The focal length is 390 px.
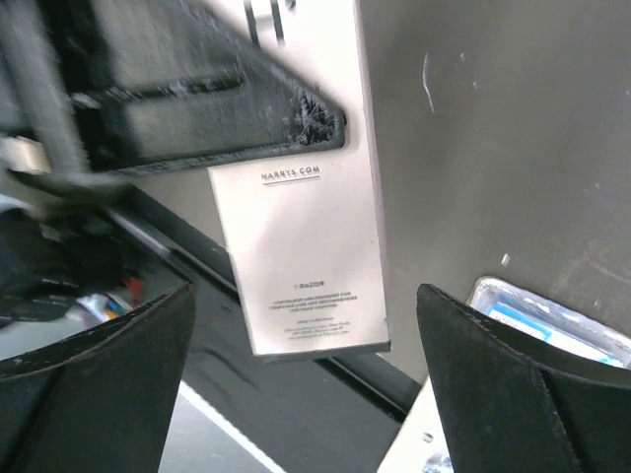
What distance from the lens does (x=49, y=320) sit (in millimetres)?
329

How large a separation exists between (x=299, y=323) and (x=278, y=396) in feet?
0.773

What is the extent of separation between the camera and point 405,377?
0.313m

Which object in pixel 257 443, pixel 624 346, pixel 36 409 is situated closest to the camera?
pixel 36 409

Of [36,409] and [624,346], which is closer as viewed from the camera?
[36,409]

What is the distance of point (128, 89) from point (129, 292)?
0.339 m

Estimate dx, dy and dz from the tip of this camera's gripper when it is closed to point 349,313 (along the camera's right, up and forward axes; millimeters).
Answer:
(17, -8, 0)

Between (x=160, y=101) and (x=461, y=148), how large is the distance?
216 mm

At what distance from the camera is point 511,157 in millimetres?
259

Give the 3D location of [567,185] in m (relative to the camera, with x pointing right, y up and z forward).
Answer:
(0.164, 0.035, 0.249)

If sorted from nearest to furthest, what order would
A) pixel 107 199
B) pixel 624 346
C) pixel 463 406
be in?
pixel 463 406, pixel 624 346, pixel 107 199

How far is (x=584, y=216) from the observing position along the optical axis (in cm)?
24.7

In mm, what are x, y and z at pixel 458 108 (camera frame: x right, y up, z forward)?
(100, 91, 268)

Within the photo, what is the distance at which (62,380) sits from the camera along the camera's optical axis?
0.227 feet

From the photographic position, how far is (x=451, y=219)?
11.03 inches

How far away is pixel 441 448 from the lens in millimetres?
298

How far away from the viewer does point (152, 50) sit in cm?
11.3

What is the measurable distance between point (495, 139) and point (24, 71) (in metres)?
0.257

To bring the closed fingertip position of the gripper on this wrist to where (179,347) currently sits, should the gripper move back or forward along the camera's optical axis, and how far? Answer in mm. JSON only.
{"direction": "back", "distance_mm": 19}

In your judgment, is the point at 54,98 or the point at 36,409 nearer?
the point at 36,409

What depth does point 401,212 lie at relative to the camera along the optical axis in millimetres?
294

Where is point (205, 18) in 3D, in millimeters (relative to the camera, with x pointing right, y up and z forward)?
(-31, 63, 110)

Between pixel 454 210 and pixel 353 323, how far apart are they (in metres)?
0.163

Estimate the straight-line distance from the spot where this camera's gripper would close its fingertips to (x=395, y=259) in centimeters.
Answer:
16.5

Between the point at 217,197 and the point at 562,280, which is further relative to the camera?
the point at 562,280

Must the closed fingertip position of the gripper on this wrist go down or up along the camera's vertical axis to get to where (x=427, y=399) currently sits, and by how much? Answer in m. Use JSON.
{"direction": "down", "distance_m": 0.104}

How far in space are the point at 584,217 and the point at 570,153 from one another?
4.2 cm
